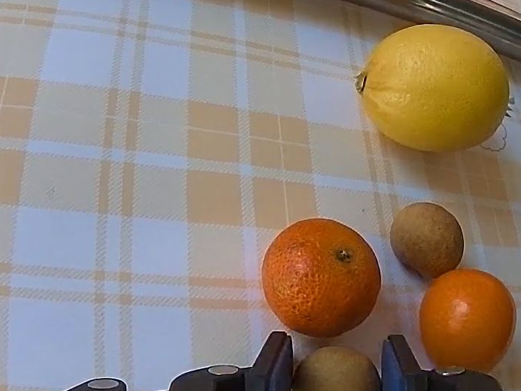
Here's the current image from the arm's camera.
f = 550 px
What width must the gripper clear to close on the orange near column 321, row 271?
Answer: My estimate is 0.035 m.
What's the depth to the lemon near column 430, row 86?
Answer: Looks like 0.199 m.
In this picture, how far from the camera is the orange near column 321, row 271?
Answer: Roughly 0.158 m from the viewpoint.
